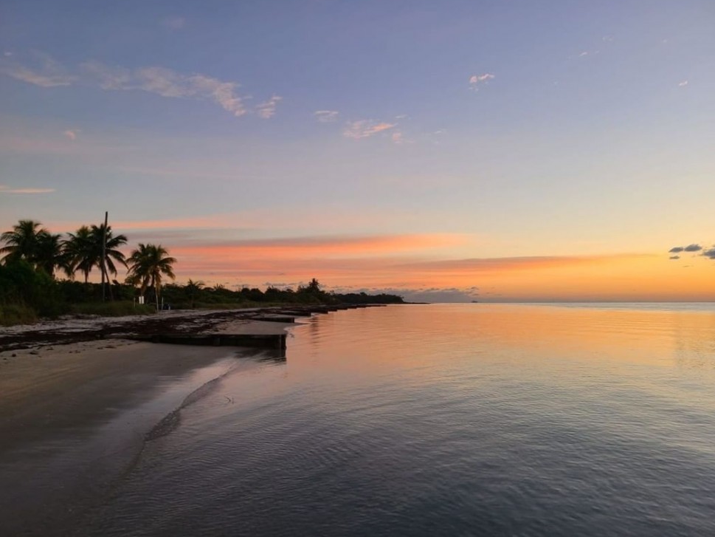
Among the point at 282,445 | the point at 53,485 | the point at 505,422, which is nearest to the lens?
the point at 53,485

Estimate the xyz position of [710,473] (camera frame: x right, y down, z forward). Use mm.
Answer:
(7245, 4197, 9753)

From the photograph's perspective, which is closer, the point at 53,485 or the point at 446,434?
the point at 53,485

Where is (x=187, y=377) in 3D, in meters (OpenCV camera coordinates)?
(-6.86, 4.40, 19.21)

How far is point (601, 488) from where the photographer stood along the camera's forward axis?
8.85 meters

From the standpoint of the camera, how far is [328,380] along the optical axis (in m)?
19.5

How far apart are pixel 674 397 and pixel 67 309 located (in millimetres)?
47817

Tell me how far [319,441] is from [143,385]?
8.38 m

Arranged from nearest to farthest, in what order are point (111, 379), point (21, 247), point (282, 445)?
point (282, 445) → point (111, 379) → point (21, 247)

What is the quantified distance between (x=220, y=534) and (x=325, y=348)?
26.3 m

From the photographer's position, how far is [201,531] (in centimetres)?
647

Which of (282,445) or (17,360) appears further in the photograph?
(17,360)

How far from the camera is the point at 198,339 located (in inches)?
1220

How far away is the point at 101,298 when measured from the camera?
6071 cm

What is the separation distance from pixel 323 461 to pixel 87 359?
49.0ft

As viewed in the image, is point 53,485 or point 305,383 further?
point 305,383

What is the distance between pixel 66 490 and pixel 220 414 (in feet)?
20.2

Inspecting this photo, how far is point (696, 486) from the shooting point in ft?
29.8

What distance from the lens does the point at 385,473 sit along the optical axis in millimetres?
9224

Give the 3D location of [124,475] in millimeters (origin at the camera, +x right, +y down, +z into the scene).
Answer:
(-3985, 3537, 8125)

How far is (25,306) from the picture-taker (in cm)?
3812

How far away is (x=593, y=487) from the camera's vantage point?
29.2ft

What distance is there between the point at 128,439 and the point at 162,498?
3.29 meters
